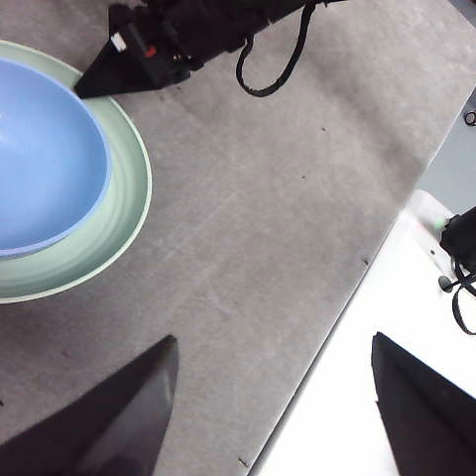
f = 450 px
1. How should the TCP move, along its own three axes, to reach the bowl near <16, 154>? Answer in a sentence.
Seen from the gripper's frame, the fingertips reach the bowl near <16, 154> by moving 179 mm left, 17 mm up and 206 mm forward.
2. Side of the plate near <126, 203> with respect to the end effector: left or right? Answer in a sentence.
To grasp the plate near <126, 203>, the jaws have to slide left.
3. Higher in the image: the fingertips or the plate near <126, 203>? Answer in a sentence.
The plate near <126, 203> is higher in the image.
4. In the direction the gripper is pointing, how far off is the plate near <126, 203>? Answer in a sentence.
The axial distance from the jaws to the plate near <126, 203> is 209 mm.
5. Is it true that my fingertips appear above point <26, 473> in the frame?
Yes.
